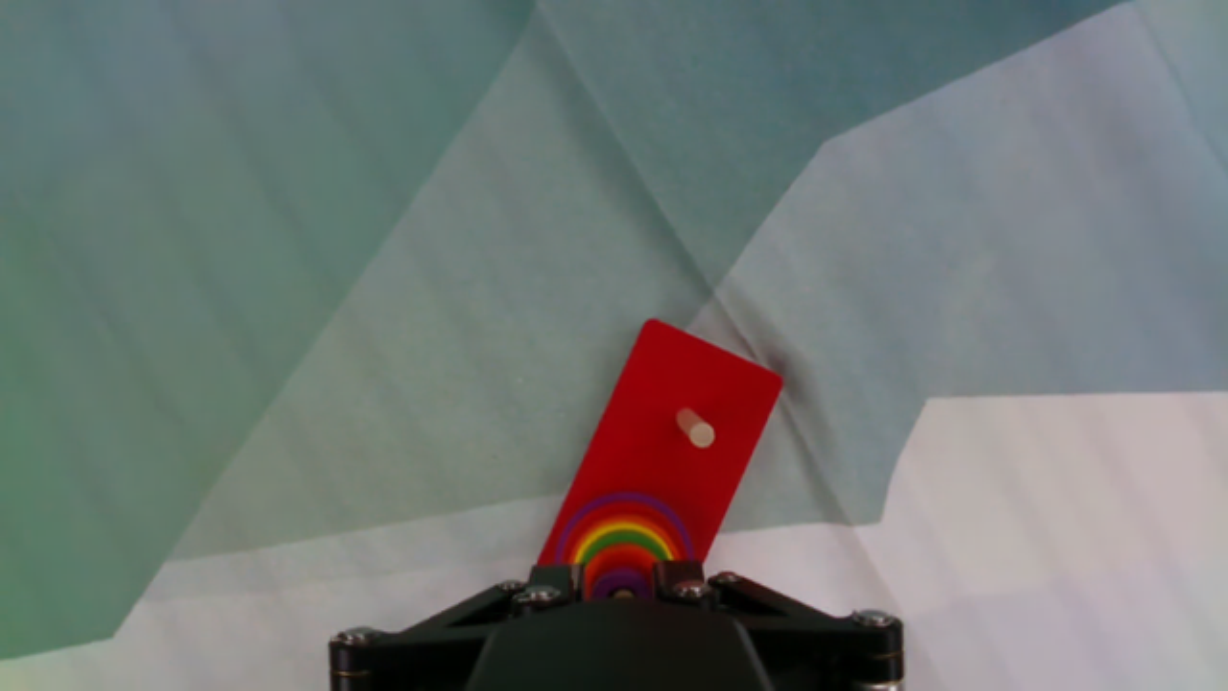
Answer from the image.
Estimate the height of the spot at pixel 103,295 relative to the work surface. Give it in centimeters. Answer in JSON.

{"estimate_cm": 0.0}

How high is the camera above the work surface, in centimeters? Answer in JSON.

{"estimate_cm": 34.5}

